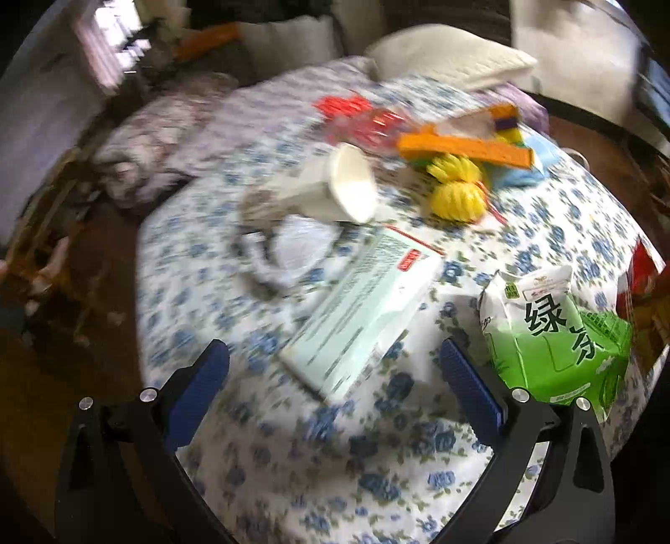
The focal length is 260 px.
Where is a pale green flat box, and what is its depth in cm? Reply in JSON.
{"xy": [364, 318], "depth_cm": 13.2}
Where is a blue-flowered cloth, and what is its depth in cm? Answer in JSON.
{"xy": [293, 469], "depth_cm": 11.5}
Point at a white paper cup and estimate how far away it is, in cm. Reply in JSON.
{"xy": [339, 188], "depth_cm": 12.5}
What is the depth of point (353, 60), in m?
0.840
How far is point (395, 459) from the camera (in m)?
0.107
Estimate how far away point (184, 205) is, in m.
0.272
